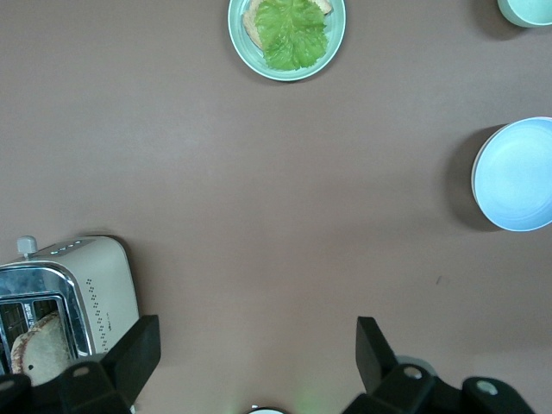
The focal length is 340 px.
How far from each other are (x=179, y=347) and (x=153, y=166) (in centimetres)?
37.2

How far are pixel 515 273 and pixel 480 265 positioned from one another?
0.239 ft

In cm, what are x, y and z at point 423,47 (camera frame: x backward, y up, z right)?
(-58.7, 28.8, 25.7)

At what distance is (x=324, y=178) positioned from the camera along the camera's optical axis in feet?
2.06

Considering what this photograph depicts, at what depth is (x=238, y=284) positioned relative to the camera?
662 mm

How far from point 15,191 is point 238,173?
0.43 meters

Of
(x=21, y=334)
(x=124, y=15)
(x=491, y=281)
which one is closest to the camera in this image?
(x=21, y=334)

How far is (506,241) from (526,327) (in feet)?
0.62

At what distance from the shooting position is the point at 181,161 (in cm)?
62.2

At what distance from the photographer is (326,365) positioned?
691 mm

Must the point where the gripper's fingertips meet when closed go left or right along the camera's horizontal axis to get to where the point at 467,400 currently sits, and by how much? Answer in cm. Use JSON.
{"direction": "right", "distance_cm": 6.4}

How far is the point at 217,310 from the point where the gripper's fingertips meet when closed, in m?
0.54

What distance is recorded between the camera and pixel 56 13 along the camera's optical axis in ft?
1.90

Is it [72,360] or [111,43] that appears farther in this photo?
[111,43]

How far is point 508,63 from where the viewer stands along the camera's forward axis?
0.59m

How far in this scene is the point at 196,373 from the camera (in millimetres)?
696

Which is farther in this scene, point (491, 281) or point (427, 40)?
point (491, 281)

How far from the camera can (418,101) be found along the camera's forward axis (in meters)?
0.60

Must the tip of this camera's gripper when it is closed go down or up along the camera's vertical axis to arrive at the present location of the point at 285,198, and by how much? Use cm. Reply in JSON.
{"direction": "up", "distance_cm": 8.5}

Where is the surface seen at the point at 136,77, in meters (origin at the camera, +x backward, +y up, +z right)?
(-0.597, 0.240, -0.255)

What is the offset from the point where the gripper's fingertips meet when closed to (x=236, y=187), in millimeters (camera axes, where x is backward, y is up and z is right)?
(-465, 106, -68)

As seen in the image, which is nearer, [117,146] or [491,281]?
[117,146]

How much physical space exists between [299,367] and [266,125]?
494 millimetres

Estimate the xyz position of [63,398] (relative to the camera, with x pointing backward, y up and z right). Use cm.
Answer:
(-9.3, -5.3, -6.1)

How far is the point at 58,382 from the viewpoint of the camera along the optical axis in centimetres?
10.2

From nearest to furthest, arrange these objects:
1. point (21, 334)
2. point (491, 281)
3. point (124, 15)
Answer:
point (21, 334) → point (124, 15) → point (491, 281)

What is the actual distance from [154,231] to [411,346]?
56.7cm
